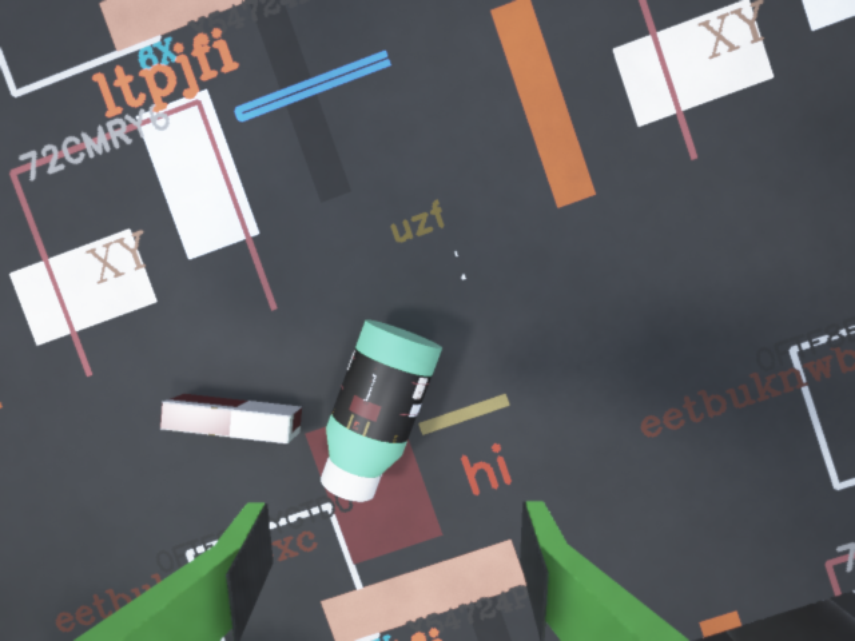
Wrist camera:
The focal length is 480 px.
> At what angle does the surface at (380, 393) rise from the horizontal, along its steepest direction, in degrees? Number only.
0
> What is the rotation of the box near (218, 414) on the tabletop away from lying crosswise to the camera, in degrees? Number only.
6
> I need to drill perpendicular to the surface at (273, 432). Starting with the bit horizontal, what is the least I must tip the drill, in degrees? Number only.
90
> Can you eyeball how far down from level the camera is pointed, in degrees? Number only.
87
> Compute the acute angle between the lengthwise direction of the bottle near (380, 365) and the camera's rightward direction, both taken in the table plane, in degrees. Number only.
70
